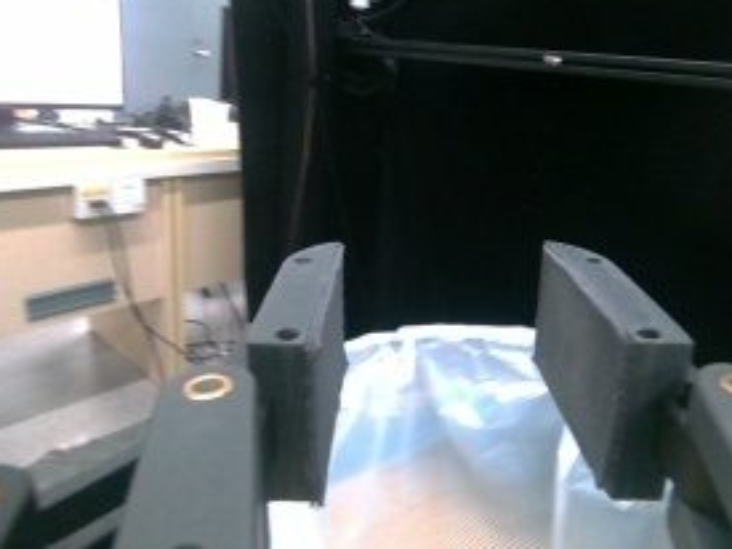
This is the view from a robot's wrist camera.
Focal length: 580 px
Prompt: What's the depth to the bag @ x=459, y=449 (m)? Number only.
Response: 0.32

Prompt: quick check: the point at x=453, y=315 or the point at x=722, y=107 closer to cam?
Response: point at x=722, y=107

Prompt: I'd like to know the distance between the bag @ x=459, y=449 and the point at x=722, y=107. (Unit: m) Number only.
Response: 0.87

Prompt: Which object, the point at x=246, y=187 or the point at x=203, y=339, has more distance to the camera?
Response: point at x=203, y=339

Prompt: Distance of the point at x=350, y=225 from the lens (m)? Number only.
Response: 1.52

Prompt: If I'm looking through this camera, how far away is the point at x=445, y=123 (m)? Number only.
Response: 1.31

